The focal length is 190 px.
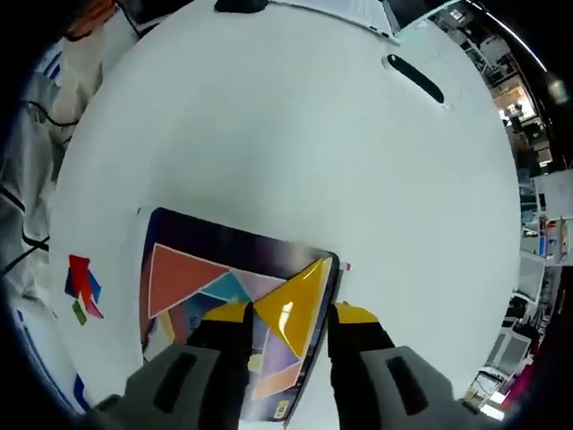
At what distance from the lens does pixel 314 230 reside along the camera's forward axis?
5.85 inches

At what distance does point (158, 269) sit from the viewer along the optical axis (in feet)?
0.367

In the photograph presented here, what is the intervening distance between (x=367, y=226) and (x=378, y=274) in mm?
46

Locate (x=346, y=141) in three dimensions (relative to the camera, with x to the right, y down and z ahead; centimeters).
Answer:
(5.2, -7.0, 15.9)

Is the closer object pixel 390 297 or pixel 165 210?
pixel 165 210

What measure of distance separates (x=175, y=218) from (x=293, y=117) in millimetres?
129

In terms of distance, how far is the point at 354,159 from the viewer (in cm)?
15.9

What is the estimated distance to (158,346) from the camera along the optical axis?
0.102m

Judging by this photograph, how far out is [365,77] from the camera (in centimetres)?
17.2

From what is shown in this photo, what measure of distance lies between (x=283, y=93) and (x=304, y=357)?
0.771 ft

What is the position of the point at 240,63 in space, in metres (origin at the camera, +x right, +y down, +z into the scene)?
(-0.054, -0.169, 0.152)

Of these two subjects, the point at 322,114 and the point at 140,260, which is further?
the point at 322,114

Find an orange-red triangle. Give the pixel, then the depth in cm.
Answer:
(179, 277), 11.5 cm

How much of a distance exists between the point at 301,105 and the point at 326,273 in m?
0.149

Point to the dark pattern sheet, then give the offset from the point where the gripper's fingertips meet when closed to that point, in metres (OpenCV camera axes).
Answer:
(224, 238), offset (-0.056, -0.040, -0.004)

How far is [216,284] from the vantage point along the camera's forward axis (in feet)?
0.389

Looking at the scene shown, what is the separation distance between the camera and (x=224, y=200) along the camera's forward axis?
0.141m

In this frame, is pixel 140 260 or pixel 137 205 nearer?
pixel 140 260

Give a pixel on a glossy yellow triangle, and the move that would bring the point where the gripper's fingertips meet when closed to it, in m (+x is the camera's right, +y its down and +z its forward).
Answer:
[294,310], offset (-0.008, 0.011, -0.005)

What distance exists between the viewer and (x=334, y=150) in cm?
15.6
